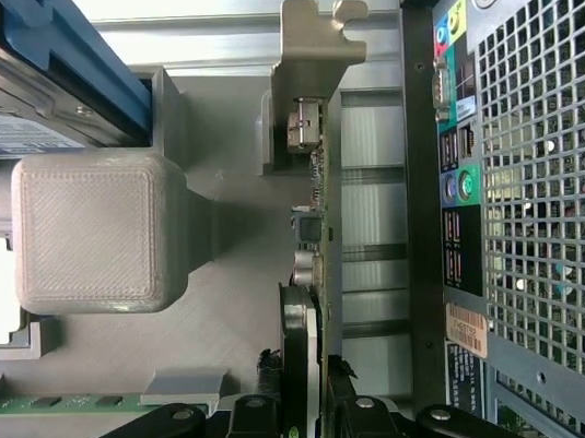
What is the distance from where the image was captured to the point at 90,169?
72 millimetres

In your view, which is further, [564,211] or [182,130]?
[182,130]

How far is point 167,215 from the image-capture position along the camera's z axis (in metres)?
0.07

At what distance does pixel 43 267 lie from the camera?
0.07 m

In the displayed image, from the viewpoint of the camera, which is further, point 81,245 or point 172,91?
point 172,91

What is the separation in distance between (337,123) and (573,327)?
5.28 inches

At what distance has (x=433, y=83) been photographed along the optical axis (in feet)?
0.67

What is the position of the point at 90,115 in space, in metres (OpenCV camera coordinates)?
(-0.062, -0.032, 0.131)

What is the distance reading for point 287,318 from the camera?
0.461ft

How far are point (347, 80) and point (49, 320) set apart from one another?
0.619 feet

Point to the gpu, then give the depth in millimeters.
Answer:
(304, 332), 138 millimeters

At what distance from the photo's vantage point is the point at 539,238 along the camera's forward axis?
0.14 metres

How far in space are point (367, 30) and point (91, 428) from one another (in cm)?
24.3

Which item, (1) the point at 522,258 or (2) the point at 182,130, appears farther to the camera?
(2) the point at 182,130

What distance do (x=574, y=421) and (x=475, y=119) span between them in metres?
0.11

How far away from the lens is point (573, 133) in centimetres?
11.9

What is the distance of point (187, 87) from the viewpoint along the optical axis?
0.21 metres

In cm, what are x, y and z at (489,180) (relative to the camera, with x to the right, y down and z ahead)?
(7.4, -1.4, 16.4)
